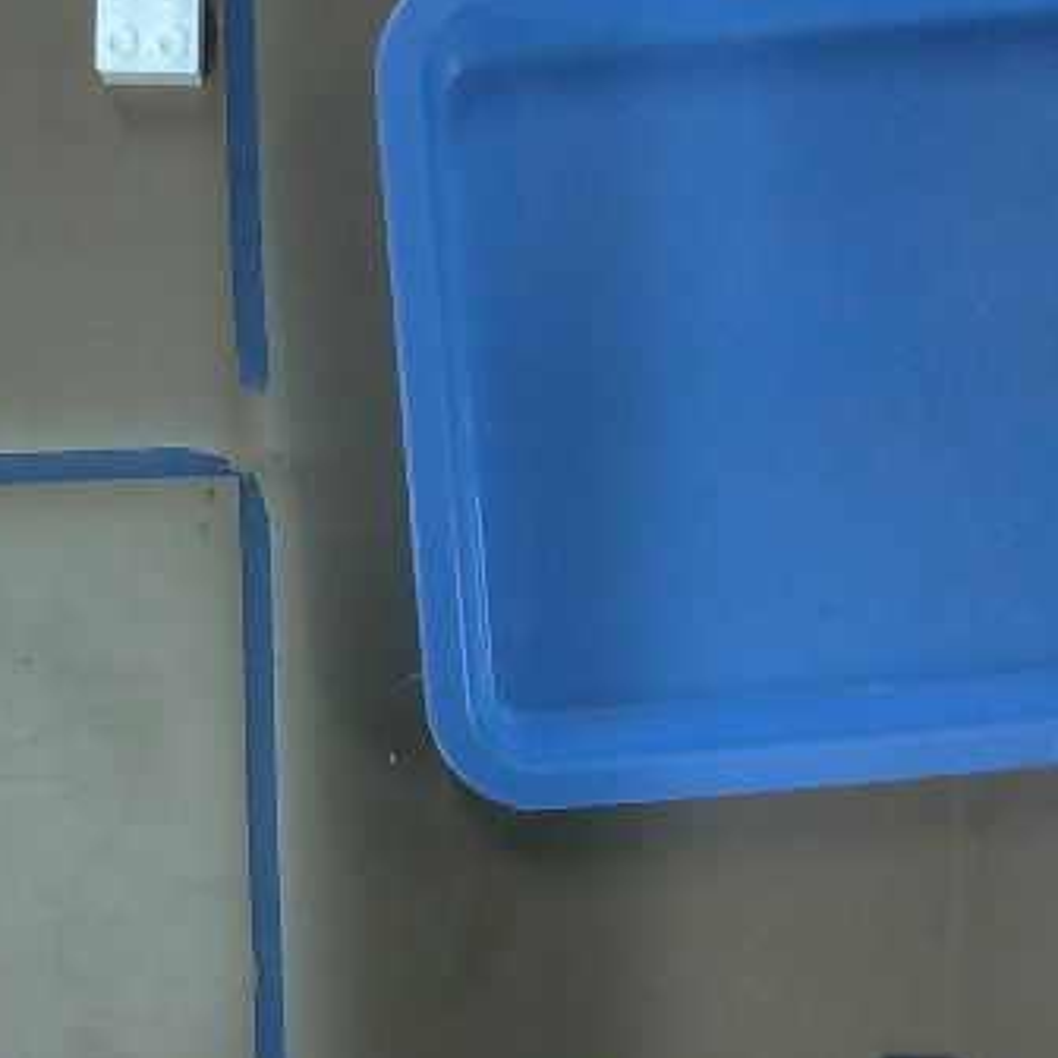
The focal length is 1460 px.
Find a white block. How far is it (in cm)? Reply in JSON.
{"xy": [149, 4], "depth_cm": 45.3}
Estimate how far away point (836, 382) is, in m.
0.485
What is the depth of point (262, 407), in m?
0.486
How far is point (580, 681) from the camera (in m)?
0.495
